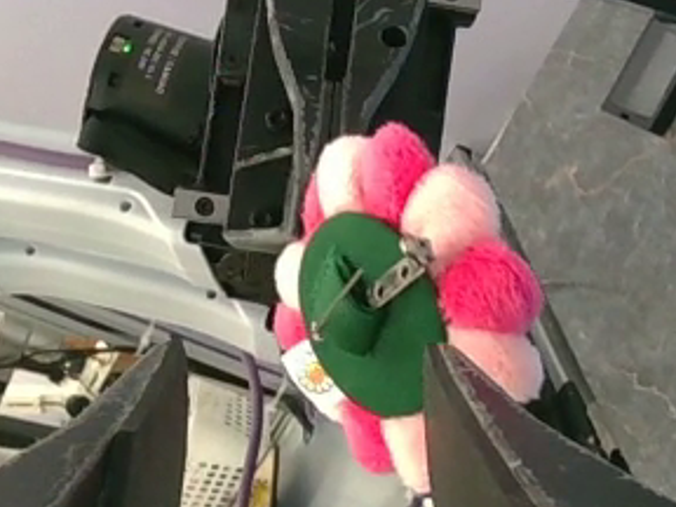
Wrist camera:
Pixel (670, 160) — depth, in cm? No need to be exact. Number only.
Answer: 51
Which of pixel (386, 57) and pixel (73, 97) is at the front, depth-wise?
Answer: pixel (386, 57)
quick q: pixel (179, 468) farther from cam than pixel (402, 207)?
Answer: no
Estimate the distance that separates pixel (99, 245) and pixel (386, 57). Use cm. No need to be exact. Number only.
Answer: 26
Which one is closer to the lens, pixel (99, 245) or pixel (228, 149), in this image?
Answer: pixel (228, 149)
